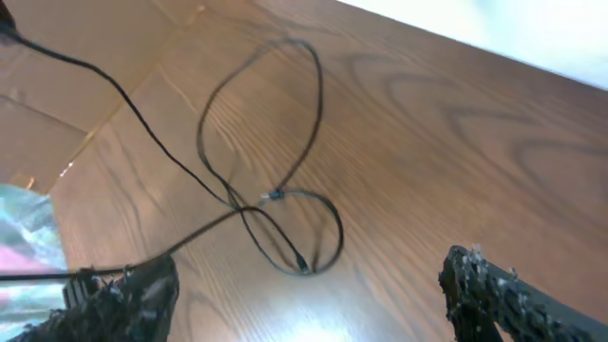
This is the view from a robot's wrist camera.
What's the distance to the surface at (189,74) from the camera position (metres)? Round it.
0.74 metres.
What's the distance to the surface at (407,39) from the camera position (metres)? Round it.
0.49 metres.
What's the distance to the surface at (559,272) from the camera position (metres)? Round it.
0.31 metres.
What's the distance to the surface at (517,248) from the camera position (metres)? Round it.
0.33 metres.
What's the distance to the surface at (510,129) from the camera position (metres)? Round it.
0.37 metres.
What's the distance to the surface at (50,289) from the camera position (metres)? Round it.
1.03 metres.
